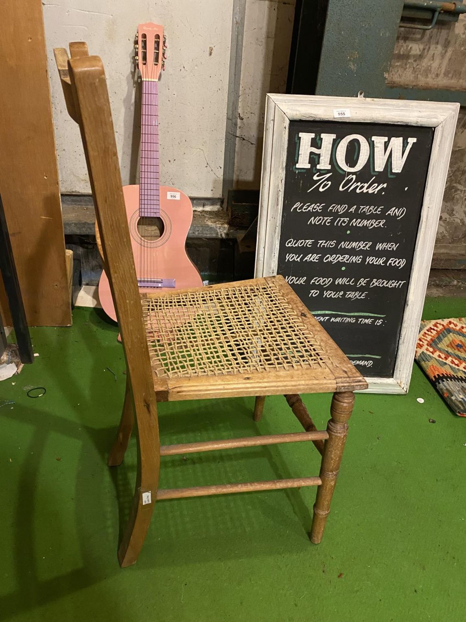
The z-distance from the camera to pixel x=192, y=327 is 1.30 m.
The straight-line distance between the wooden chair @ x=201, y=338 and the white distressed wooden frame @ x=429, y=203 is 0.74 m.
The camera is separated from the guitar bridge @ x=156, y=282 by 1.97 m.
